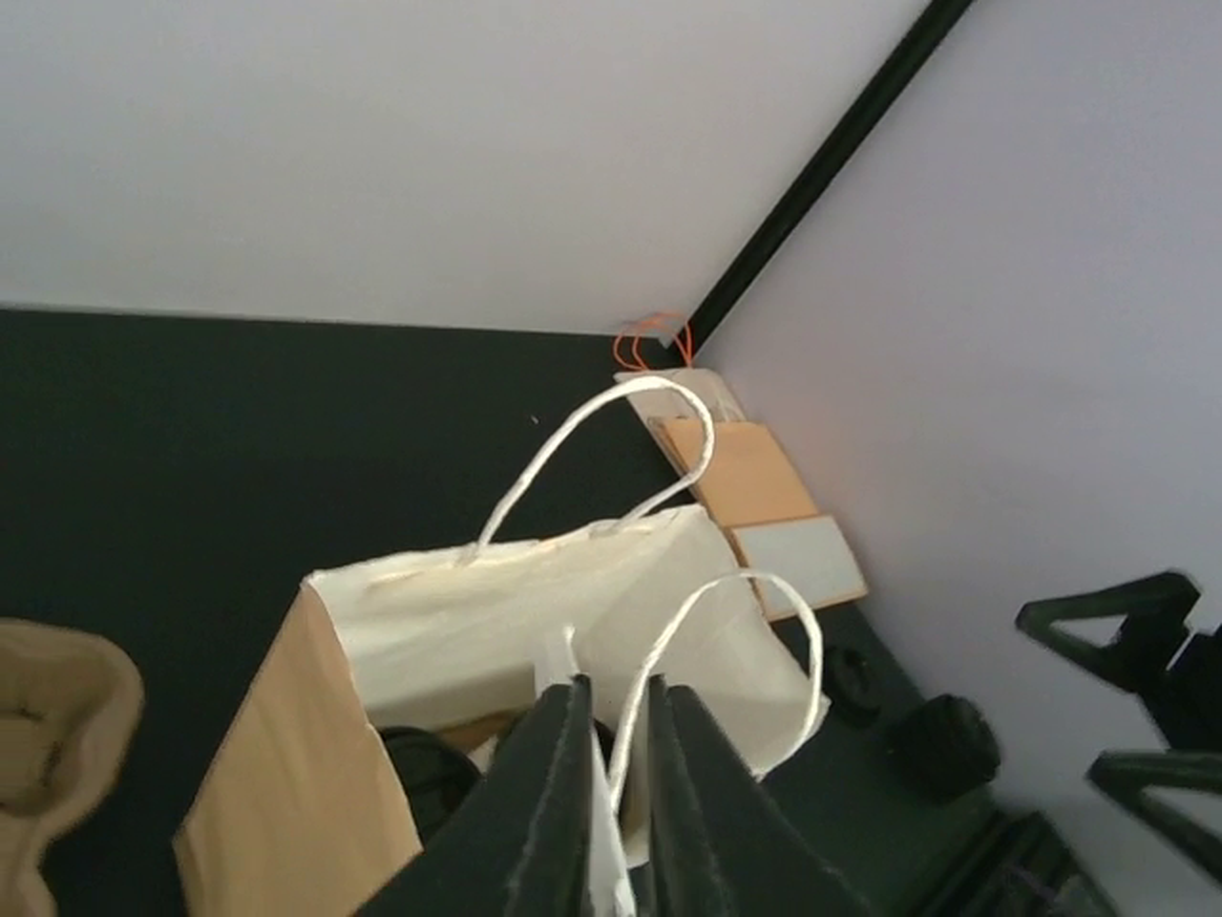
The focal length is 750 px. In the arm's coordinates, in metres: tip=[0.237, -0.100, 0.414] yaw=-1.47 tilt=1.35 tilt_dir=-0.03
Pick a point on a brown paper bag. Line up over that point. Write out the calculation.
Brown paper bag: pixel (298, 826)
Spot straight below the gripper: below the picture
Offset right in the picture ≈ -0.007 m
Offset up in the picture ≈ 0.067 m
Picture right, in the arm's axes = (cos(yaw), sin(yaw)) = (cos(-1.47), sin(-1.47)) = (0.101, -0.995)
Picture up, in the arm's axes = (-sin(yaw), cos(yaw)) = (0.995, 0.101)
Move = offset right × picture right + offset up × picture up = -0.007 × (0.101, -0.995) + 0.067 × (0.995, 0.101) = (0.066, 0.014) m
Target = tip + move = (0.237, -0.100) + (0.066, 0.014) = (0.303, -0.086) m
Length of the move = √(0.066² + 0.014²) = 0.067 m
Lined up before moving (within 0.02 m)? 0.067 ≥ 0.02, so no
